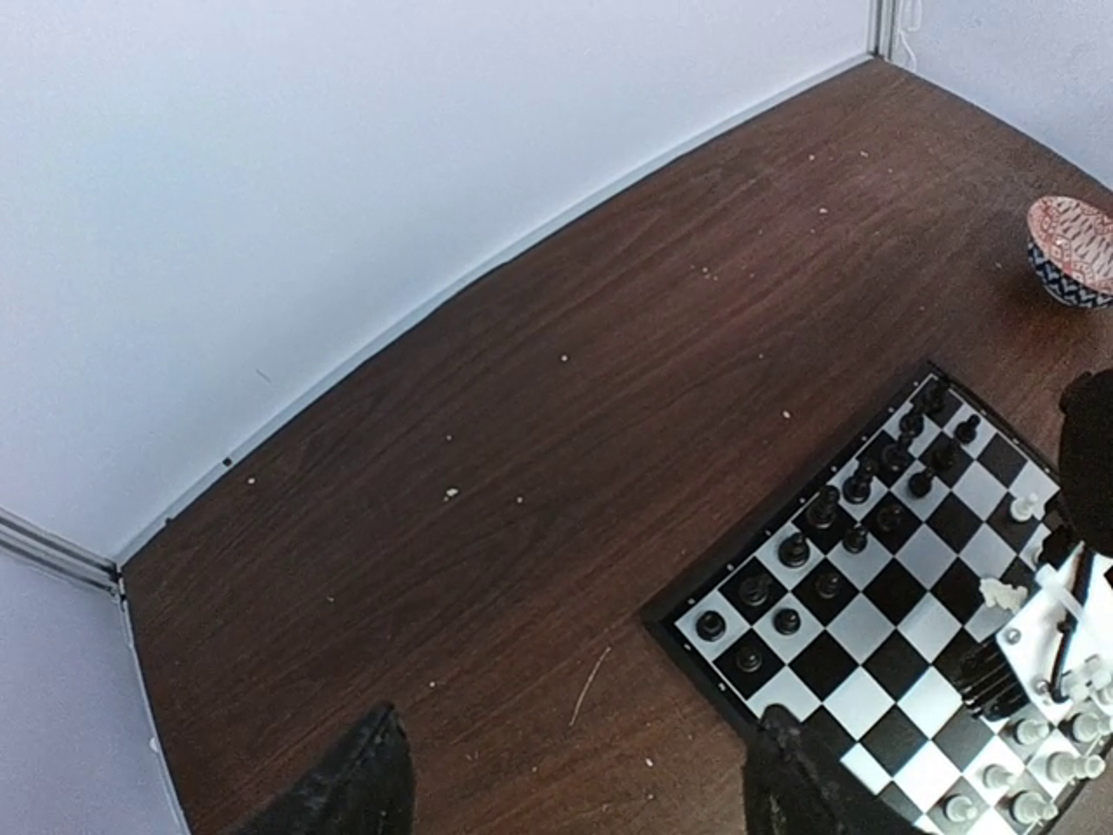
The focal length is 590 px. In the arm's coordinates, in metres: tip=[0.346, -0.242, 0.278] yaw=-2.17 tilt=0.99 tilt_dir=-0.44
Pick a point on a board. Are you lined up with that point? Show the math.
Board: pixel (879, 694)
Going straight down, the gripper lands at: (678, 746)
Offset right in the image: about 0.120 m
Offset up in the image: about 0.016 m
Image right, in the arm's axes = (cos(yaw), sin(yaw)) = (cos(-2.17), sin(-2.17)) = (-0.564, -0.826)
Image up, in the arm's axes = (-sin(yaw), cos(yaw)) = (0.826, -0.564)
Move = offset right * image right + offset up * image up = 0.120 * (-0.564, -0.826) + 0.016 * (0.826, -0.564) = (-0.054, -0.108) m
Target = tip + move = (0.346, -0.242) + (-0.054, -0.108) = (0.292, -0.350) m
Distance to move = sqrt((-0.054)^2 + (-0.108)^2) = 0.121 m
Lined up (within 0.02 m)? 0.121 >= 0.02, so no
